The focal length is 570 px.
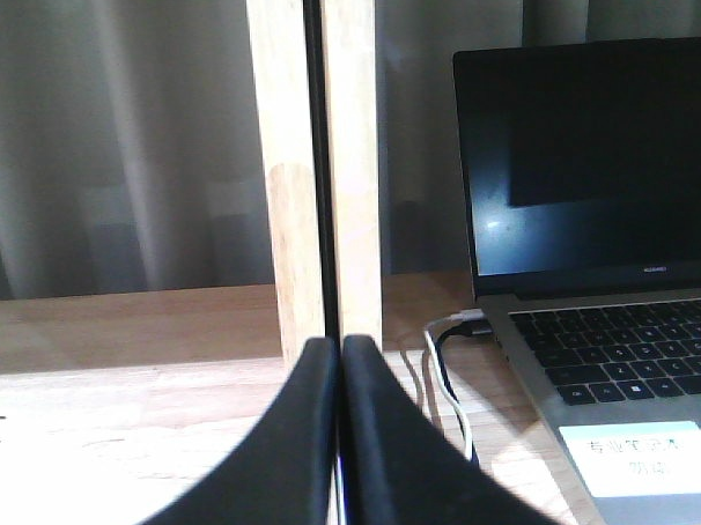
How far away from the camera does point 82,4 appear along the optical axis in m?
0.52

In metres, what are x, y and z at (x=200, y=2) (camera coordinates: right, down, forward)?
(-0.144, -0.249, 0.531)

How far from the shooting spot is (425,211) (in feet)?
1.97

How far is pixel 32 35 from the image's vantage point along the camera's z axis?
1.728 feet

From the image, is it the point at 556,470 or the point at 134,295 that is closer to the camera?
the point at 556,470

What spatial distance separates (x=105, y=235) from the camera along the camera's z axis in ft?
1.99

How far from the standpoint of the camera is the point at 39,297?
0.62m

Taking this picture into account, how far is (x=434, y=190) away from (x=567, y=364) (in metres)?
0.25

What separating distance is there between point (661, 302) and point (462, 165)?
19.3 cm

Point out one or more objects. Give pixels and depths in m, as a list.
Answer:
- light wooden upright post (290, 154): 0.208 m
- grey pleated curtain (118, 131): 0.566 m

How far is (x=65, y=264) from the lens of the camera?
612 mm

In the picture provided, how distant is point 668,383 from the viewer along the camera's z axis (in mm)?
379

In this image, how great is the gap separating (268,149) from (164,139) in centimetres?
41.2

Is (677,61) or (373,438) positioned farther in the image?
(677,61)

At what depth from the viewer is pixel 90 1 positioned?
52.2 centimetres

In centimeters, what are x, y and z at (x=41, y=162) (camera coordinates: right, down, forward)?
(-31.5, -10.2, 56.8)

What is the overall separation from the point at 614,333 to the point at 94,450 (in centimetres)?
37.1

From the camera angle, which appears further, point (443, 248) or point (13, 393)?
point (443, 248)
